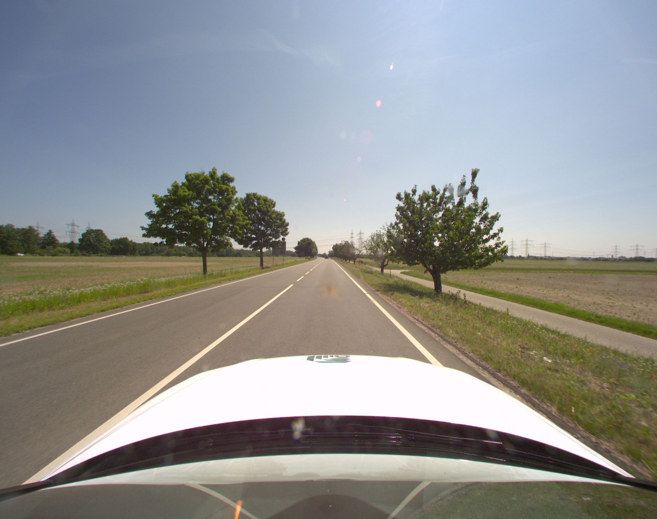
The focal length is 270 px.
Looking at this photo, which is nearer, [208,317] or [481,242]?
[208,317]

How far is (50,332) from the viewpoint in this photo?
5.39m

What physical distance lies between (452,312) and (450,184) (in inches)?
278

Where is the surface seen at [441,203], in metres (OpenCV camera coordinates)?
(5.35, -2.62, 12.64)

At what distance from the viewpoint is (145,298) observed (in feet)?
31.4

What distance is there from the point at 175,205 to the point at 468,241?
62.2 ft

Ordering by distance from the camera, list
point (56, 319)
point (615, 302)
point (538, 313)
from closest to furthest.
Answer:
point (56, 319), point (538, 313), point (615, 302)

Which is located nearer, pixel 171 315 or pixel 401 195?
pixel 171 315

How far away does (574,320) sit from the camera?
451 inches

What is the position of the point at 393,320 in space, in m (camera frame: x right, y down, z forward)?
(1.54, 1.41, 6.30)

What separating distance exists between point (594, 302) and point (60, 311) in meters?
24.9

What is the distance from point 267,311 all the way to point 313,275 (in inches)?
511

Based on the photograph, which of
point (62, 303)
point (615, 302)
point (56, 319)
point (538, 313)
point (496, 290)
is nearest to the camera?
point (56, 319)

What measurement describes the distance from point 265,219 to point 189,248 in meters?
13.6

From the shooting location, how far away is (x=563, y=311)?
510 inches

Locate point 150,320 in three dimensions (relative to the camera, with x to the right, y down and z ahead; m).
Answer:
(-4.31, 1.47, 6.40)

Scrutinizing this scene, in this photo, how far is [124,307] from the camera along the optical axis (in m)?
8.20

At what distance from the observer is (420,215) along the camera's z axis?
1342cm

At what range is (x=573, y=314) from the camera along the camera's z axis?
487 inches

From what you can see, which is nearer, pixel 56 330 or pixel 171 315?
pixel 56 330

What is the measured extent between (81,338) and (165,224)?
19851mm

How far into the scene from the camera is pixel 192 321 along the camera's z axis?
6.23 meters

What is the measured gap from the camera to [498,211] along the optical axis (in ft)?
38.7
